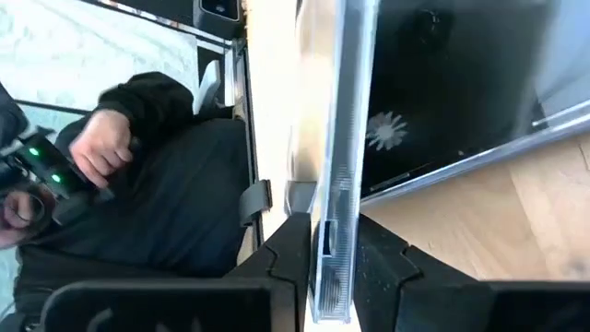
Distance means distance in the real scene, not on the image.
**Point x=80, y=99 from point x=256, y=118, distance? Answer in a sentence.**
Measured in 3D, the distance from point x=80, y=99 to point x=256, y=118 is 233.4 centimeters.

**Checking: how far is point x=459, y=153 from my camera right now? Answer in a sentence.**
Relative to the camera, point x=459, y=153 sits at a depth of 12.5 centimeters.

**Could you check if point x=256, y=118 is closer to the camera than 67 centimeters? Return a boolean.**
true

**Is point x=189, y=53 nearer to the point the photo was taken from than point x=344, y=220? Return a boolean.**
false

